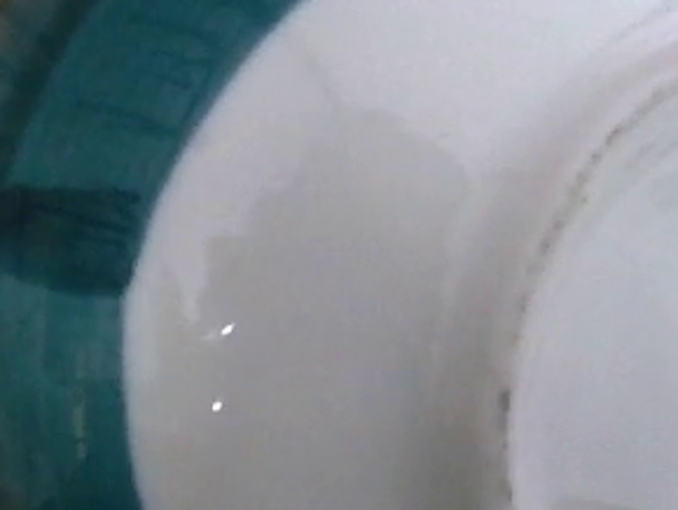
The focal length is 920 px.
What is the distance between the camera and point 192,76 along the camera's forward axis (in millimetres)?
70

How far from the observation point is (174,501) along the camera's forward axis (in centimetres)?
6.8

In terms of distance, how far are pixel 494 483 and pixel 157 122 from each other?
3.7cm

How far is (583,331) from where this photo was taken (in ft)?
0.235

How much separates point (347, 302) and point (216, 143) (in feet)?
0.050

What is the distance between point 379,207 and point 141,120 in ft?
0.063

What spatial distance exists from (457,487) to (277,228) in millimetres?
24

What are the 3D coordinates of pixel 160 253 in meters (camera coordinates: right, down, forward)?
(-0.013, 0.000, 0.068)

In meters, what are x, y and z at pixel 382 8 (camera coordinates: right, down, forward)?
(0.003, -0.019, 0.071)

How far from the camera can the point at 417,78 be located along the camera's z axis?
0.230 feet

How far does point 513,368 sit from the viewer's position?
6.6 centimetres

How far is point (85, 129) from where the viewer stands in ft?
0.236

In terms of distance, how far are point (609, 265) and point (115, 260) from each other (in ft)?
0.126

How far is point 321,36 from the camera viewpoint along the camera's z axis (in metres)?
0.070

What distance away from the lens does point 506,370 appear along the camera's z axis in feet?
0.218

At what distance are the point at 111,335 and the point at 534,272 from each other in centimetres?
3.2

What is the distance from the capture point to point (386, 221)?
6.8 centimetres

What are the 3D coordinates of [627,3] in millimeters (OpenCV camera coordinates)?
(24, -21, 76)
